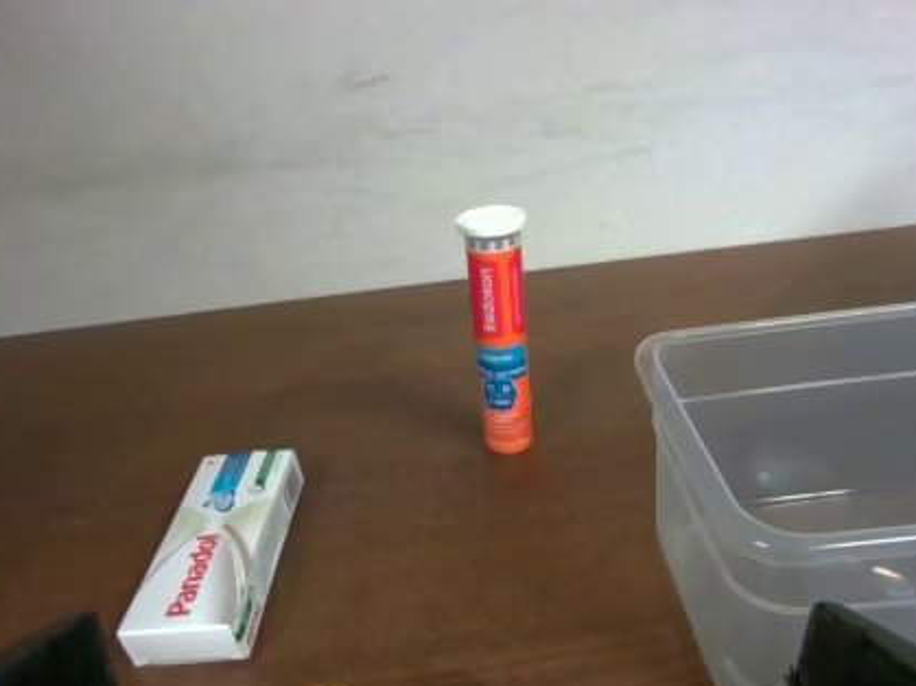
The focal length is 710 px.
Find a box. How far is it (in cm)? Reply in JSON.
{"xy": [189, 623], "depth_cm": 29.1}
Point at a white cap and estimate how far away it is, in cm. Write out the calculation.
Position in the image: (495, 219)
Endpoints: (458, 221), (523, 221)
Apparent span = 523 − 458 = 65 px
True span ≈ 3.1 cm
Distance = focal length × true span / apparent span = 710 × 3.1 / 65 = 33.9 cm
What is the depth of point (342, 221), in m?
0.592
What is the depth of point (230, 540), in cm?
32.9
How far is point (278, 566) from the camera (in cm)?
35.0
